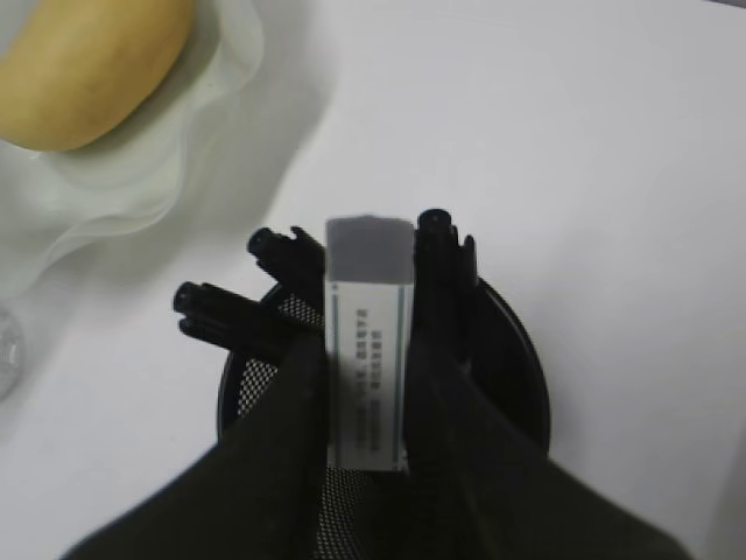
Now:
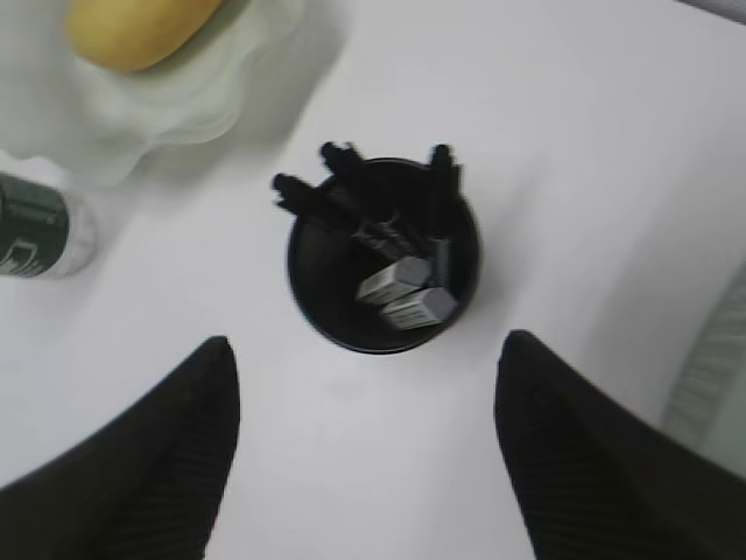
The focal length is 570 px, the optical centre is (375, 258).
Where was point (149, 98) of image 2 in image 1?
[93, 181]
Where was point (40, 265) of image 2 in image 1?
out of view
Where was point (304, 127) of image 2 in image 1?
[276, 206]
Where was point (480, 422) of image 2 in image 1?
out of view
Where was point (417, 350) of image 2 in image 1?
hidden
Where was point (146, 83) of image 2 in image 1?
[89, 163]
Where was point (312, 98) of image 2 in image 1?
[286, 169]
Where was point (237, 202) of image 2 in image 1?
hidden
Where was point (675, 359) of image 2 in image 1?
out of view
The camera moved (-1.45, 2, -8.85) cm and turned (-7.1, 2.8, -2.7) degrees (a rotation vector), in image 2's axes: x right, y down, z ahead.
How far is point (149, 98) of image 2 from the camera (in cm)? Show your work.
Match in image 1: (93, 181)
Lens distortion: small
With the camera's turn undone = (93, 181) rotated by (7.1, -2.8, 2.7) degrees = (55, 90)
Shift in x = 55 - 149 = -94 px
Pixels from centre = 55 - 375 = -320 px
Depth = (focal length * move right - pixels from centre * move ahead) / shift = (570 * (-1.45) - (-320) * (-8.85)) / (-94) = (-826.5 - 2832) / (-94) = -3658.5 / (-94) = 38.9 cm
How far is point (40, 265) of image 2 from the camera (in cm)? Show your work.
Match in image 1: out of view, so can't triangulate
Estimated depth ≈ 34.8 cm
